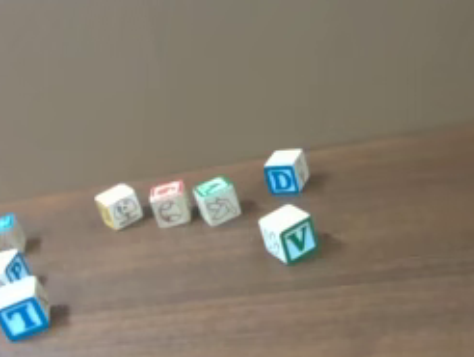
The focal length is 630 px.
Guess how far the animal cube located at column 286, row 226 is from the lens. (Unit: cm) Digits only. 44.2
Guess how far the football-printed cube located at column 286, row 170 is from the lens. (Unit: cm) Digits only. 53.4
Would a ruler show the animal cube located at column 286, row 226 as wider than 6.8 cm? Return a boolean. false
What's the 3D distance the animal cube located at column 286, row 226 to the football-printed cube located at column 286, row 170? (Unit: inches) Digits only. 3.9
